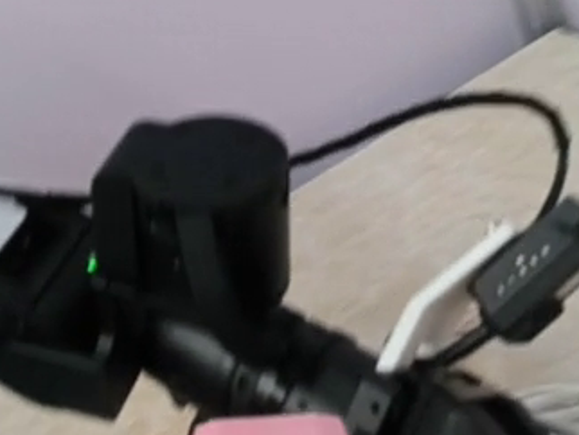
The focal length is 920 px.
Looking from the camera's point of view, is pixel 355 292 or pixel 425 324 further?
pixel 355 292

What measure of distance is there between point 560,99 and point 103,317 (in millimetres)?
585

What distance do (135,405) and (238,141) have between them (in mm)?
416

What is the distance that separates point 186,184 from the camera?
1.028 feet

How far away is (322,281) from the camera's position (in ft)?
2.427

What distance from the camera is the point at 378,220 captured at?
781 mm

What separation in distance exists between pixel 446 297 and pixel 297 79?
0.584m

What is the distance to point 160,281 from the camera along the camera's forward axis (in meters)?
0.337

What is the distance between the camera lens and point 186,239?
0.310 metres

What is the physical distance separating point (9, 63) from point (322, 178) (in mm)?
310

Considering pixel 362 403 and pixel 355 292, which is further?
pixel 355 292

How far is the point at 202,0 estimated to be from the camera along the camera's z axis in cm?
81.4

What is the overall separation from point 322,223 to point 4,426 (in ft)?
1.060

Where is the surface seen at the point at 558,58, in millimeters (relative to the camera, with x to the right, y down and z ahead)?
(269, -157, 888)

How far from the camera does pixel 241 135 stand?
0.336 m

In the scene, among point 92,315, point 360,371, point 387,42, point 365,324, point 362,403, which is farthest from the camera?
point 387,42

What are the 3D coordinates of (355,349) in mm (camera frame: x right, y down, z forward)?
(25, 51, 353)

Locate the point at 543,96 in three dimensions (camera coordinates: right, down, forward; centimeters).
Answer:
(23.9, -11.2, 84.0)

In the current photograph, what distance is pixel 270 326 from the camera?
13.74 inches

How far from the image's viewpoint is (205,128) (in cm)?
34.0

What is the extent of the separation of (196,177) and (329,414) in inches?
3.85

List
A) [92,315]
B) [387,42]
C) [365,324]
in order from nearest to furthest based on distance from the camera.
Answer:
[92,315], [365,324], [387,42]

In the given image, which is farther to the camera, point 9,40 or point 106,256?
point 9,40
